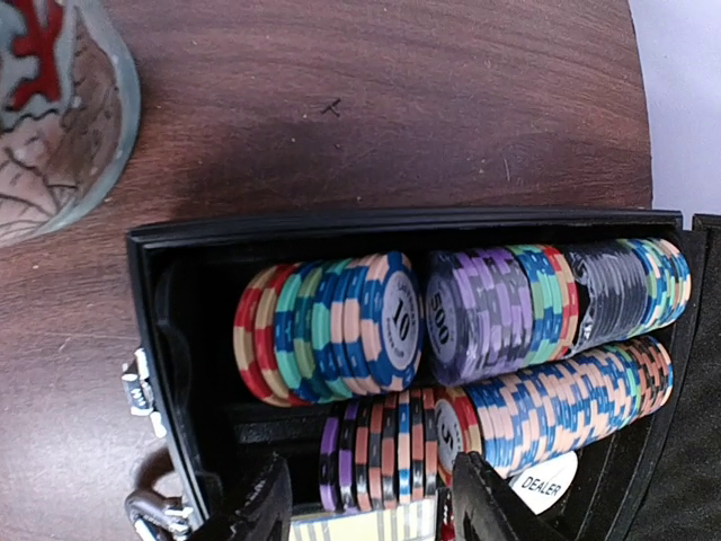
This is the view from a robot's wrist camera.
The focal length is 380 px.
[INFO] gap fingertips the black case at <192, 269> (mm): 71
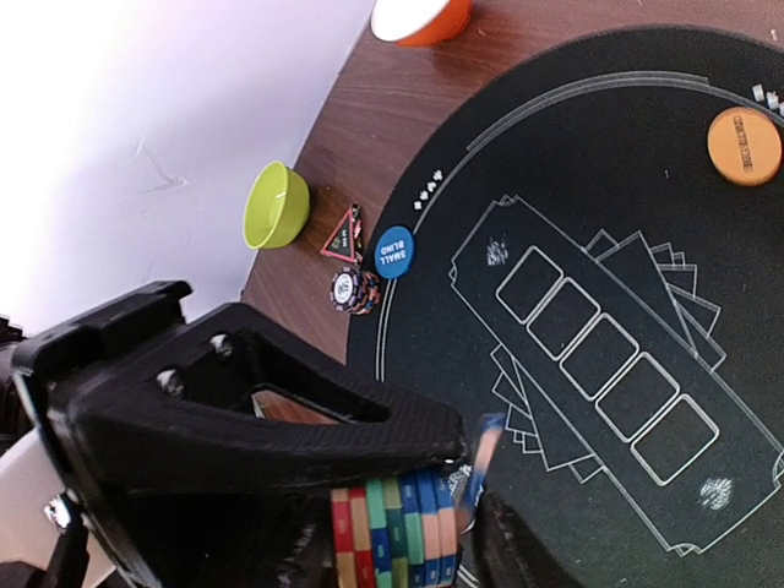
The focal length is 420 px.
[INFO] gap fingertips the orange disc at <744, 140> (mm): 263
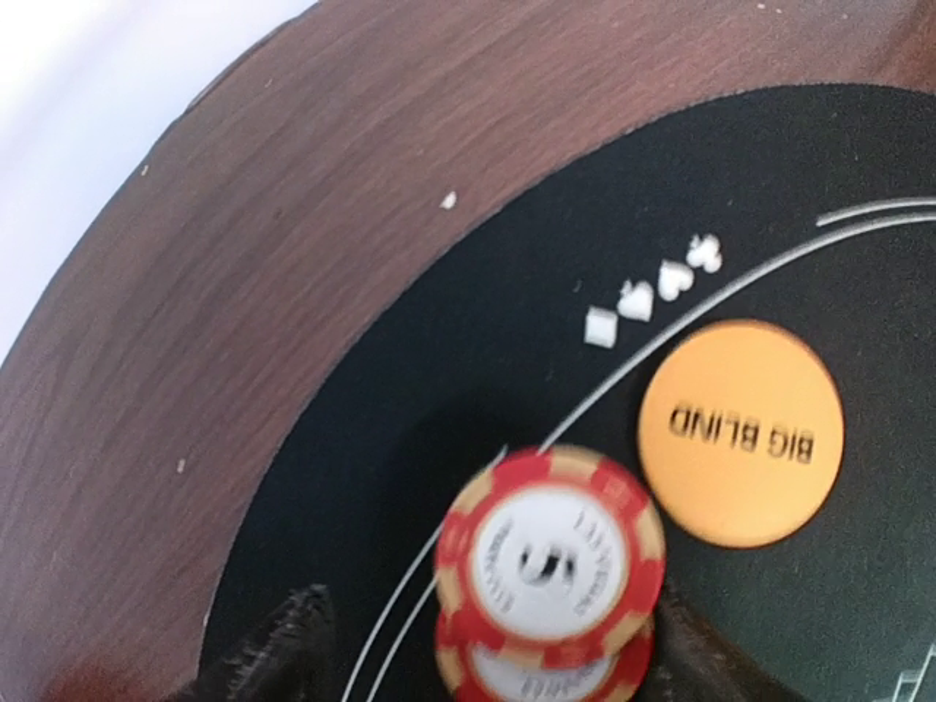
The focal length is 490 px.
[INFO] gap fingertips the orange disc at <742, 424> (mm): 68
